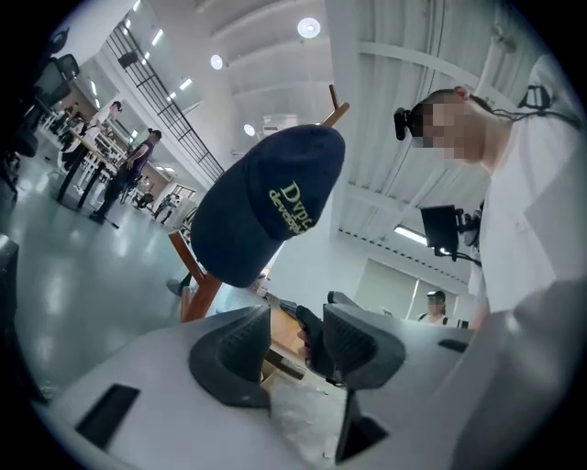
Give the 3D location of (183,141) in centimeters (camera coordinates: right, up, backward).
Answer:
(-432.6, 359.1, -384.6)

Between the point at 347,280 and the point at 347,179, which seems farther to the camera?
the point at 347,280

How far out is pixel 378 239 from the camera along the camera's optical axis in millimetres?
3488

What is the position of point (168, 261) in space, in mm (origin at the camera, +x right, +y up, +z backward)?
(-4359, -904, -3680)

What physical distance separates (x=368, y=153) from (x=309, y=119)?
3.524 metres

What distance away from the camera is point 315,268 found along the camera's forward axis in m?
4.007

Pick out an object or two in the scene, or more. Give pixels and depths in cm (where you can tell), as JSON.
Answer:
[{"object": "peg", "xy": [335, 114], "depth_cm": 36.6}, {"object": "cap", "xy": [267, 207]}]

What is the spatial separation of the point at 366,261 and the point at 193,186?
8492 millimetres

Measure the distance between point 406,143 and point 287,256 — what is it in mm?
3907

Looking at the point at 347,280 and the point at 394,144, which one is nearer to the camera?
the point at 394,144

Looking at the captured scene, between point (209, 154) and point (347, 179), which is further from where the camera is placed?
point (209, 154)

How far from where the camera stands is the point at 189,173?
15.509ft

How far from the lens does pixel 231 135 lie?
17.816 ft

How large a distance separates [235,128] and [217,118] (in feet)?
3.045

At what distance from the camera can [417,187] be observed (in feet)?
5.322

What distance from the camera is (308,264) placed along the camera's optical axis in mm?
4080

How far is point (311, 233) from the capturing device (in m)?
4.453

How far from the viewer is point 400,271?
347.2cm
